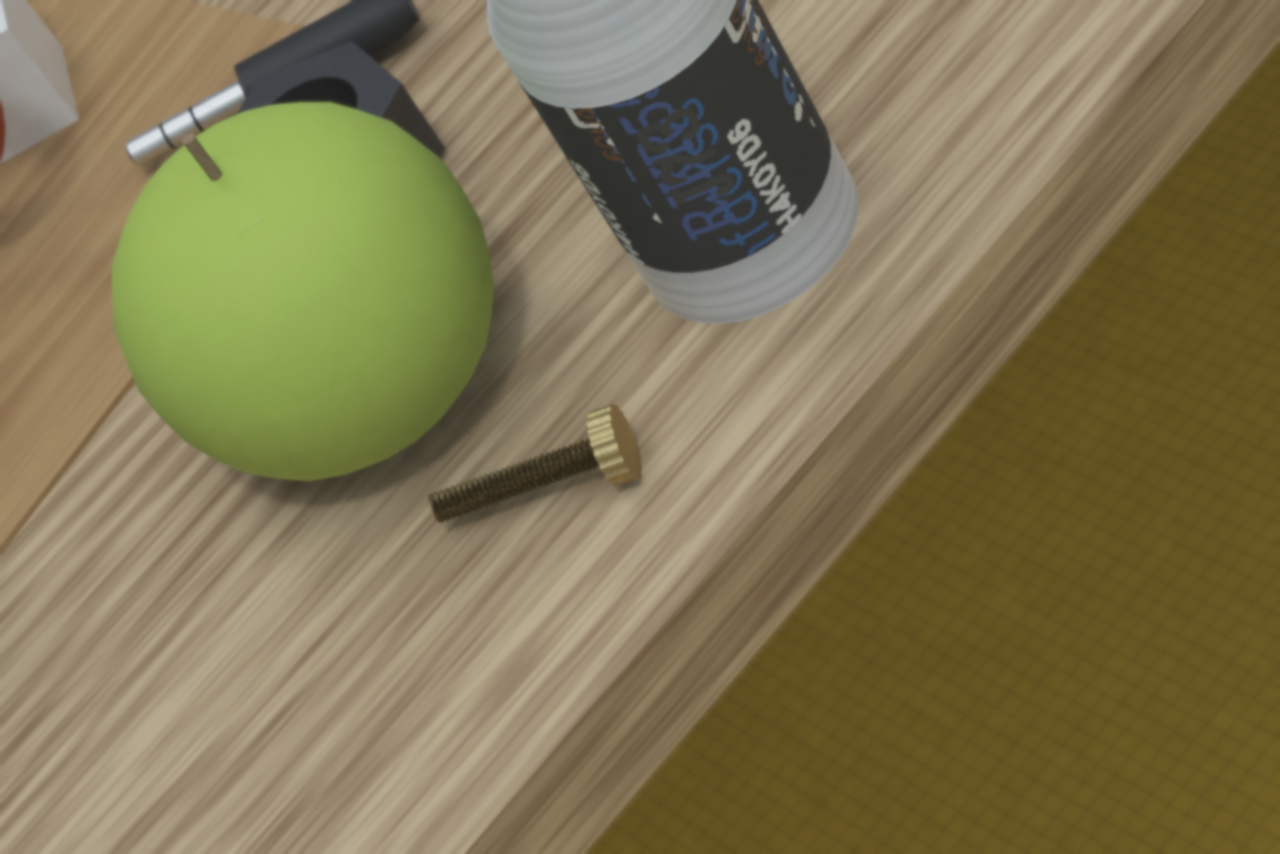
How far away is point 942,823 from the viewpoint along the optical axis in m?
1.381

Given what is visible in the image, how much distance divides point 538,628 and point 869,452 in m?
0.069

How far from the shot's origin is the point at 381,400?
0.539 metres

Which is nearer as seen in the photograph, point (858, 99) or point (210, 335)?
point (210, 335)

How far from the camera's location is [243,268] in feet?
1.736

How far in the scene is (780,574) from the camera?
21.25 inches

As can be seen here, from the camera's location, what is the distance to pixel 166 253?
1.762 feet

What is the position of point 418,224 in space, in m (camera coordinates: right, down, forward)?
(-0.040, -0.036, 0.538)

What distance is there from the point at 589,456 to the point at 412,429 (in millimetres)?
35

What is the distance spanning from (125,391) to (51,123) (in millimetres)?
93

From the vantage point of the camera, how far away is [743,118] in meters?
0.527

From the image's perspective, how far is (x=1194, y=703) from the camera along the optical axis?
4.477ft

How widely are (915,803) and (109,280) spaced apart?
32.14 inches

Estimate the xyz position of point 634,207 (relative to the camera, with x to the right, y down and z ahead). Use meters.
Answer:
(-0.001, -0.039, 0.538)

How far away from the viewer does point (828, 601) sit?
1.490m

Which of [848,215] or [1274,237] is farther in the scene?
[1274,237]

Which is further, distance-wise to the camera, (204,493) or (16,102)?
(16,102)
